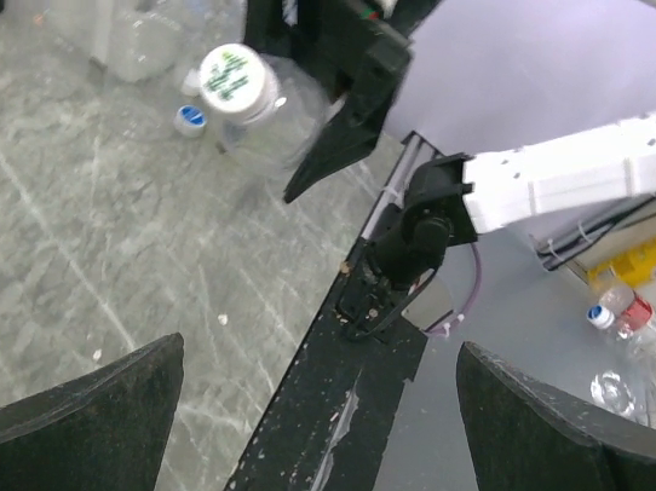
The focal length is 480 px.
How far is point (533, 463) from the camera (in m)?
0.090
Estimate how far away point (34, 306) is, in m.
0.343
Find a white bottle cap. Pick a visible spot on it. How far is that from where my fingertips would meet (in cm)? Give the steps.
Where the fingertips would meet: at (319, 349), depth ≈ 14.9 cm
White bottle cap: at (190, 120), depth ≈ 48.8 cm
Forward = object depth - fingertip depth = 48.8 - 14.9 = 33.9 cm
Right of the fingertips ≈ -14.7 cm
Down from the fingertips ≈ -19.7 cm
Straight-line distance = sqrt(forward^2 + right^2 + down^2) = sqrt(33.9^2 + (-14.7)^2 + (-19.7)^2) = 41.9 cm
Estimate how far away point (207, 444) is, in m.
0.363
